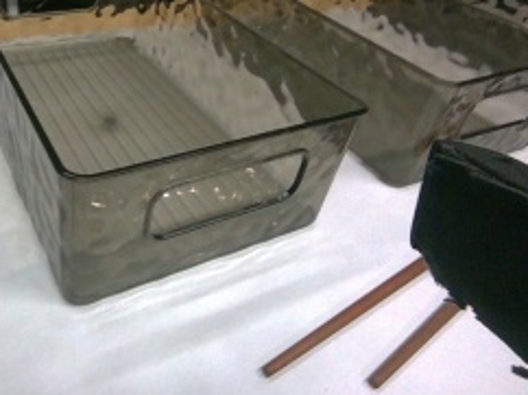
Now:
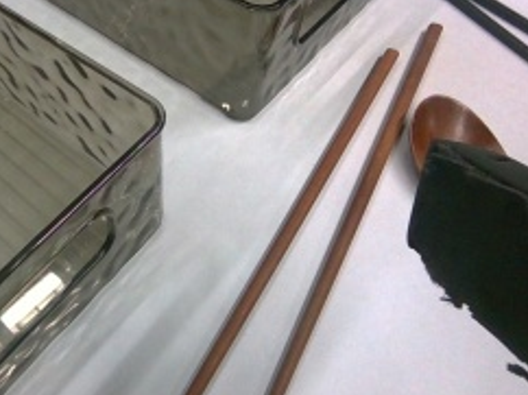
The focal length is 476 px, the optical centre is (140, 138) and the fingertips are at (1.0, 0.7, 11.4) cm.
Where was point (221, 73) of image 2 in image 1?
[389, 139]
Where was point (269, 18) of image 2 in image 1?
[449, 94]
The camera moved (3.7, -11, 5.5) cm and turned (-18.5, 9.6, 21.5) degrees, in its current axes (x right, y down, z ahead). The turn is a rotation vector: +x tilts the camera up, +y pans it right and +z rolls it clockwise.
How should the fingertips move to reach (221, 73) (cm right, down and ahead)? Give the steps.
In image 1: (389, 139)
Lens distortion: small
Corrected for the turn = (389, 139) rotated by (18.5, -9.6, -21.5) degrees = (266, -92)
Shift in y = -92 - 73 = -165 px
Pixels from centre = -92 - 138 = -230 px
Depth = (focal length * move down - pixels from centre * move ahead) / shift = (476 * (-11) - (-230) * 5.5) / (-165) = (-5236 - (-1265)) / (-165) = -3971 / (-165) = 24.1 cm
Right of the camera = (x - centre x) * depth / focal length = (221 - 140) * 24.1 / 476 = 4.1 cm
Down from the camera = (y - centre y) * depth / focal length = (73 - 138) * 24.1 / 476 = -3.3 cm
Offset = (right, down, depth) - fingertips = (4.1, -3.3, 24.1) - (1.0, 0.7, 11.4) = (3.1, -4.0, 12.7) cm
Is that point where the fingertips would close? no
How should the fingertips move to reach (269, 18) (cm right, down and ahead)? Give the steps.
In image 1: (449, 94)
Lens distortion: small
Corrected for the turn = (449, 94) rotated by (18.5, -9.6, -21.5) degrees = (310, -161)
Shift in y = -161 - 18 = -179 px
Pixels from centre = -161 - 138 = -299 px
Depth = (focal length * move down - pixels from centre * move ahead) / shift = (476 * (-11) - (-299) * 5.5) / (-179) = (-5236 - (-1644.5)) / (-179) = -3591.5 / (-179) = 20.1 cm
Right of the camera = (x - centre x) * depth / focal length = (269 - 140) * 20.1 / 476 = 5.4 cm
Down from the camera = (y - centre y) * depth / focal length = (18 - 138) * 20.1 / 476 = -5.1 cm
Offset = (right, down, depth) - fingertips = (5.4, -5.1, 20.1) - (1.0, 0.7, 11.4) = (4.4, -5.8, 8.7) cm
Is that point where the fingertips would close? no
